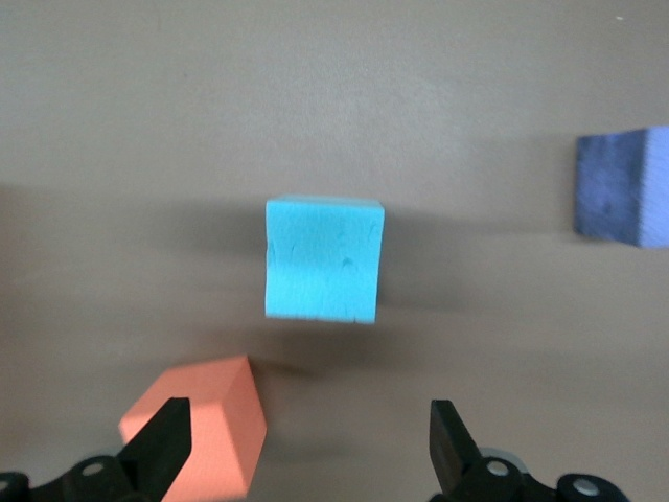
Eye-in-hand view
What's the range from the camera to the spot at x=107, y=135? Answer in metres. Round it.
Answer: ~0.25 metres.
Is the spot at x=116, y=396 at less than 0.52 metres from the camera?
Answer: Yes.
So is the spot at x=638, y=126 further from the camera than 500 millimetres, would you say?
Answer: No.
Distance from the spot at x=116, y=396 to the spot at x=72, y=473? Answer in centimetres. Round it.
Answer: ~21 centimetres.
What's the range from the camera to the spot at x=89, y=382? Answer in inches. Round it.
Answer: ~11 inches.
